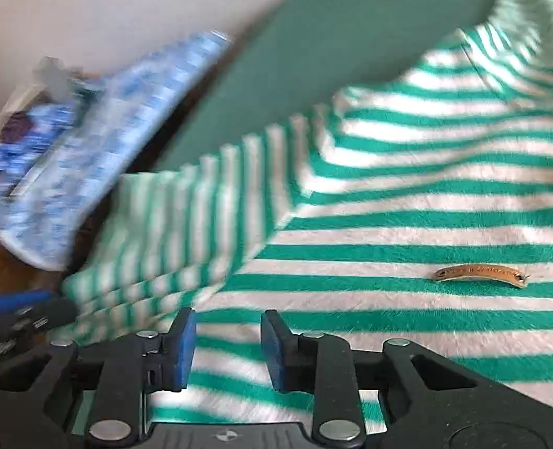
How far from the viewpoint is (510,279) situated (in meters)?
0.15

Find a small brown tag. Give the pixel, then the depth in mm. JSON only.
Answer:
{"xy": [480, 273], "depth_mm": 154}

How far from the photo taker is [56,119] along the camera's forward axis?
646 mm

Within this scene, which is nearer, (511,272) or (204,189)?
(511,272)

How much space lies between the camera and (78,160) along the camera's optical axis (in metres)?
0.50

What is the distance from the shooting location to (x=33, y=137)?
63.1 cm

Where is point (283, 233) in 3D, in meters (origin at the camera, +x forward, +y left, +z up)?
(0.224, -0.004, -0.005)

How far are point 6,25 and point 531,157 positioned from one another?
109.9 cm

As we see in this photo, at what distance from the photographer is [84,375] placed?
75 millimetres

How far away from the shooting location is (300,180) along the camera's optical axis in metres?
0.24

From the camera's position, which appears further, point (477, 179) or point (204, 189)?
point (204, 189)

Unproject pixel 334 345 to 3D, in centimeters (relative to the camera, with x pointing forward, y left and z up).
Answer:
(9.0, -1.4, -2.9)

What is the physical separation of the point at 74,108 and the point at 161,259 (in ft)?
1.72

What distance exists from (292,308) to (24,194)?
496 mm

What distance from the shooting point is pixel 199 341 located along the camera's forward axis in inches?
7.71

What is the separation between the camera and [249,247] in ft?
0.75

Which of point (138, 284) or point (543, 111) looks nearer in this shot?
point (543, 111)

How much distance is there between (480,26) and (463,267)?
0.851ft
